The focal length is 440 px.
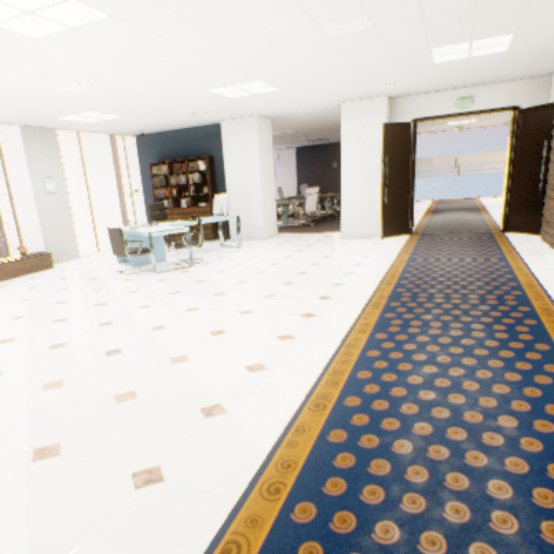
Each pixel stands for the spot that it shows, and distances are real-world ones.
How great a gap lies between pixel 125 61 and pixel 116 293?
3137mm

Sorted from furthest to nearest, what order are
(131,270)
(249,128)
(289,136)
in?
(289,136)
(249,128)
(131,270)

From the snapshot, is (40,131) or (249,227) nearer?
(40,131)

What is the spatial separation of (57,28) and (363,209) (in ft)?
25.1

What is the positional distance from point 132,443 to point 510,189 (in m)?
9.83

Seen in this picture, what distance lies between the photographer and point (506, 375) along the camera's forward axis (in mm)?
3228

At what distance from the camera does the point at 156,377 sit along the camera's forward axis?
3.49 meters

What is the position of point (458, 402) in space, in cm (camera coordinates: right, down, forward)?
(117, 83, 288)

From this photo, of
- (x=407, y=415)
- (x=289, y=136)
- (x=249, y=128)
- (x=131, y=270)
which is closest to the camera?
(x=407, y=415)

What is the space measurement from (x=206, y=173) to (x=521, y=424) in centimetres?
1047

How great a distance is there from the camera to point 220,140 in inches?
473

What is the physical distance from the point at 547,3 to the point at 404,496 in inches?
214

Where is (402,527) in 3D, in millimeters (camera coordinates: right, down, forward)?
(533, 1080, 1830)

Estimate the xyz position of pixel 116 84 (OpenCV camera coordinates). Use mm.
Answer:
(-2411, -2811, 6696)

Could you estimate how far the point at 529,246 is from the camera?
27.3 feet

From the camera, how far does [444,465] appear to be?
224 cm

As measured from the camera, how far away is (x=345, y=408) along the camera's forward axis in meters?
2.85

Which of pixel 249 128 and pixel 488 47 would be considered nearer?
pixel 488 47

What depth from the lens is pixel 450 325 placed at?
4368 mm

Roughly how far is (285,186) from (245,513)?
75.3 ft

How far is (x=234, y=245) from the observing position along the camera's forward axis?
36.7 ft

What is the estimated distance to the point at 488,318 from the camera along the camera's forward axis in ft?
14.8

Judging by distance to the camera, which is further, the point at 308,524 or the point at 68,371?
the point at 68,371
